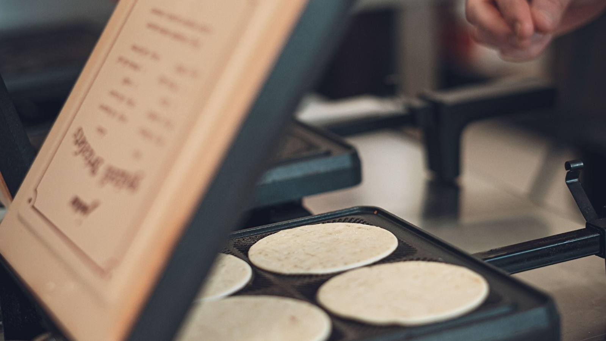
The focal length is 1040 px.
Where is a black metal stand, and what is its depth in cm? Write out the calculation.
Position in the image: (454, 117)
Edge pixels: (330, 130), (554, 92)
Apparent span = sqrt((554 - 330)^2 + (130 - 92)^2) = 227 px
Actual span ≈ 23.5 cm
Depth = focal length * actual span / apparent span = 1040 * 23.5 / 227 = 107.7 cm
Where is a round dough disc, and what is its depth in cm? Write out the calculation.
Position in the image: (403, 292)
Edge pixels: (317, 296), (487, 290)
Apparent span = sqrt((487 - 317)^2 + (296 - 290)^2) = 170 px
Actual span ≈ 10.7 cm
Depth = focal length * actual span / apparent span = 1040 * 10.7 / 170 = 65.5 cm
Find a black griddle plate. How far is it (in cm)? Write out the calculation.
Position in the image: (308, 166)
Edge pixels: (256, 190), (353, 147)
Apparent span = sqrt((353 - 256)^2 + (190 - 147)^2) = 106 px
Actual span ≈ 9.3 cm
Depth = focal length * actual span / apparent span = 1040 * 9.3 / 106 = 91.2 cm
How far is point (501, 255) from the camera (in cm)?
70.6
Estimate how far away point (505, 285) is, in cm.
66.3
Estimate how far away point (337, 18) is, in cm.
58.4
